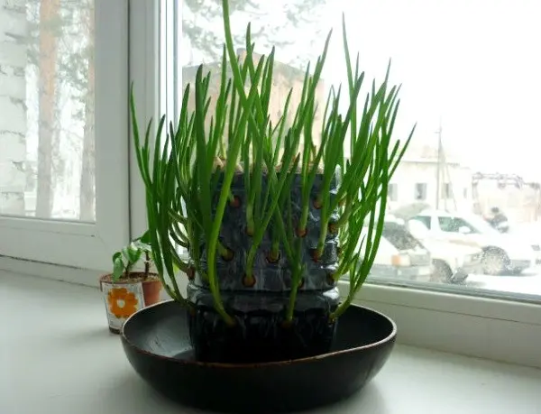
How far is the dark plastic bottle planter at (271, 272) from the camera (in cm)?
49.7
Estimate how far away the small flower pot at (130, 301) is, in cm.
78.8
